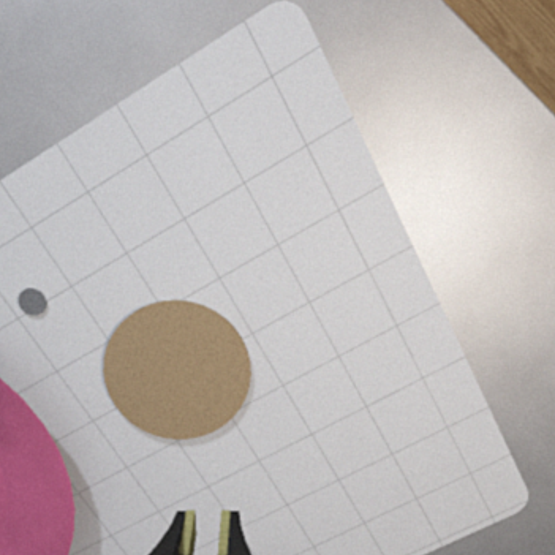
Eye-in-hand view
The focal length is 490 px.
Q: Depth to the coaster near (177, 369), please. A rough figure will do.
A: approx. 32 centimeters
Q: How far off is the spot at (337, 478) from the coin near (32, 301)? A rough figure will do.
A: approx. 24 centimeters
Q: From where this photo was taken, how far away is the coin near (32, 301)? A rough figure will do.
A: approx. 31 centimeters
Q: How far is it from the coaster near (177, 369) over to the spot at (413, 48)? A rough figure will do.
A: approx. 24 centimeters
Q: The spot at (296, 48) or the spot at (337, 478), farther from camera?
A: the spot at (337, 478)
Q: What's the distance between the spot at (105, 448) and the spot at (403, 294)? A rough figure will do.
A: approx. 23 centimeters
